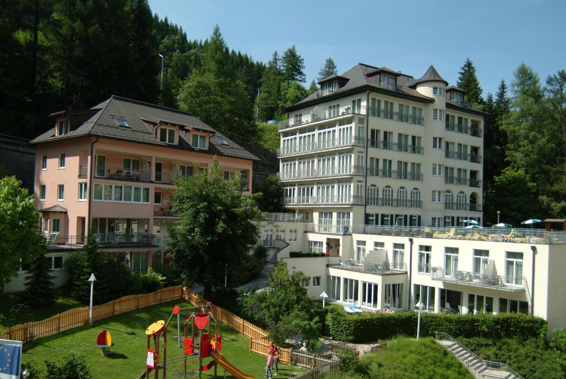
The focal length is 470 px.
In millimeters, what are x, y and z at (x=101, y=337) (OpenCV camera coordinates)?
(-7722, 6283, 20016)

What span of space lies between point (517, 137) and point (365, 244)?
33216 mm

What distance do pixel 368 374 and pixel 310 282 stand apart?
53.0 feet

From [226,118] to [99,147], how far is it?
29.7 metres

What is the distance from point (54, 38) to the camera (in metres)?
45.8

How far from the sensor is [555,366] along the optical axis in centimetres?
2541

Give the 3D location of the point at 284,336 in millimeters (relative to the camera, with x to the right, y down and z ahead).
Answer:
(78, 7349, 23547)

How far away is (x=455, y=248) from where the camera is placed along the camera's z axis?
33.0 metres

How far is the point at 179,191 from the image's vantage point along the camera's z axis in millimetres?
29297

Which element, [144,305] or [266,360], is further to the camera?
[144,305]

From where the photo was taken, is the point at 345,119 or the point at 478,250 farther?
the point at 345,119

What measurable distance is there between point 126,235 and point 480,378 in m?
24.7

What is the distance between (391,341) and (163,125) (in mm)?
23785

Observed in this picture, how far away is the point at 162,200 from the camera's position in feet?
128

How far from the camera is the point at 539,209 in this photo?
182ft

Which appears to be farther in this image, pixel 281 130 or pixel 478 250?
pixel 281 130

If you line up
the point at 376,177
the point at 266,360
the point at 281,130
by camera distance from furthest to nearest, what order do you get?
the point at 281,130, the point at 376,177, the point at 266,360

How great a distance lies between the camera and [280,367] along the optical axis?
21.8 metres

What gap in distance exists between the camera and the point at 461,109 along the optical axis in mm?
50656

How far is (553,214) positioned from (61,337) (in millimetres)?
53871

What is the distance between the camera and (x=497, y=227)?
36.2 m

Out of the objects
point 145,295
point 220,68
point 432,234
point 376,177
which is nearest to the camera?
point 145,295

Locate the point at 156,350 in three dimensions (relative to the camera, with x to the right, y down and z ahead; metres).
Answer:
(-4.72, 5.98, 17.50)
